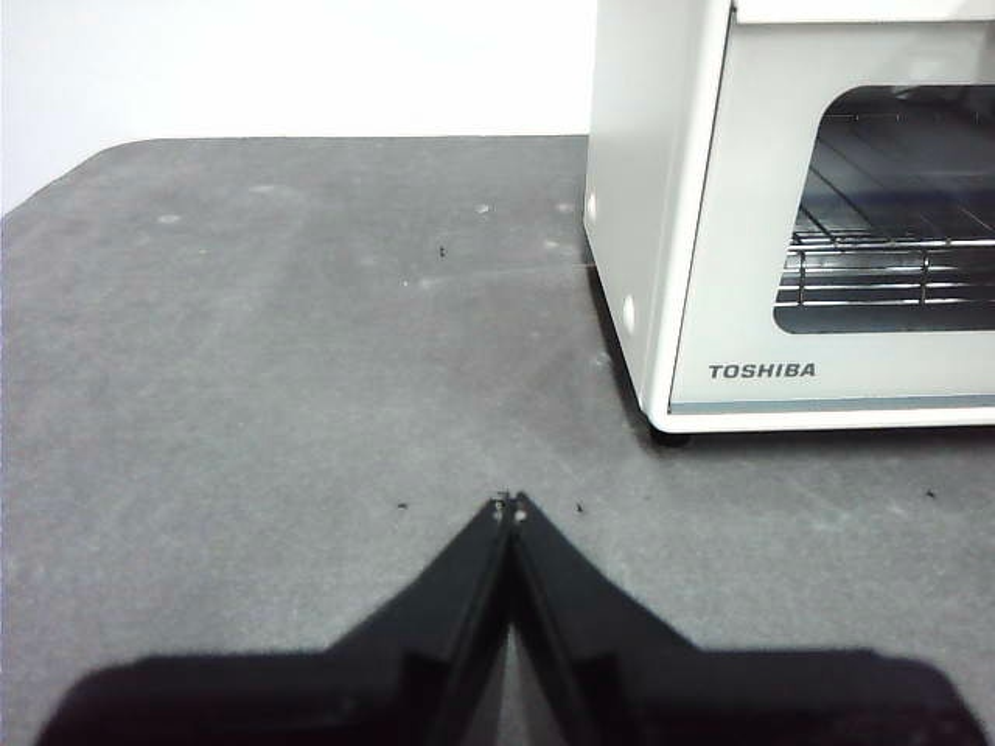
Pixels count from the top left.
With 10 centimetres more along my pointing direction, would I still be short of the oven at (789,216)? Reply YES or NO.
YES.

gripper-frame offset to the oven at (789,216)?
It's 9.1 centimetres right, 3.8 centimetres up and 13.2 centimetres forward in the gripper's frame.

